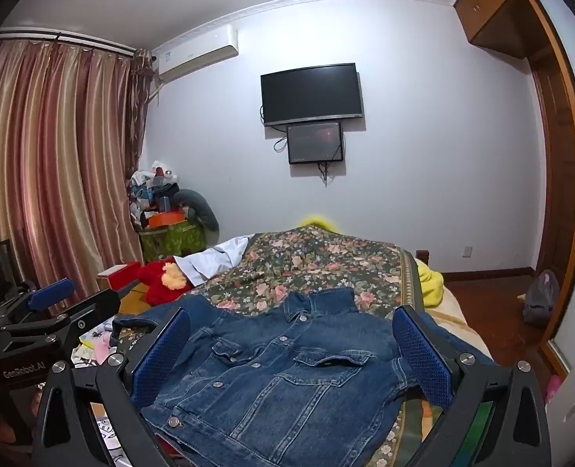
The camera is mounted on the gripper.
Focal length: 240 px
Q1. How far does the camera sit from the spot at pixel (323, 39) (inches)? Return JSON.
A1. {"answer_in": 57.2}

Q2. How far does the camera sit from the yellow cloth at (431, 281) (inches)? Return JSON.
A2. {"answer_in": 26.0}

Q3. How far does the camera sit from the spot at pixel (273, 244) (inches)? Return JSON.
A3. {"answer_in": 43.3}

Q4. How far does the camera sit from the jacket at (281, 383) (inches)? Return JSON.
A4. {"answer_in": 11.4}

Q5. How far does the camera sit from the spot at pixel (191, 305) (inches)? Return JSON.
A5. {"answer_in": 23.5}

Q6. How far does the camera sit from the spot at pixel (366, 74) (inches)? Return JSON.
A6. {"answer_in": 57.7}

